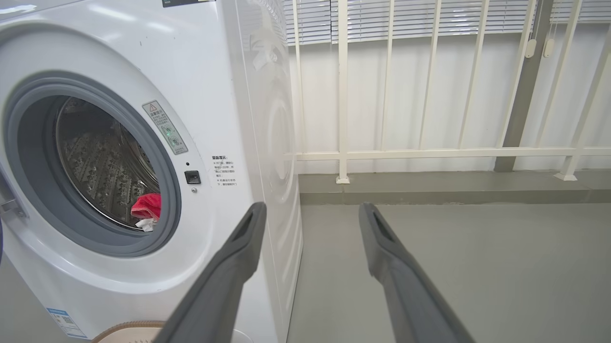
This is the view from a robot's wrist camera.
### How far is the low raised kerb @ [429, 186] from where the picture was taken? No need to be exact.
48 in

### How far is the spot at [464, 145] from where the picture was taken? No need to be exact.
52 in

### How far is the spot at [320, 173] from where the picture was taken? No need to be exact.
57 in

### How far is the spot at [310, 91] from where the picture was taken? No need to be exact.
50 in

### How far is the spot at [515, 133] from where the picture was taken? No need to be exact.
48 in

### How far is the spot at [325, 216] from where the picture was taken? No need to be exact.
45 in

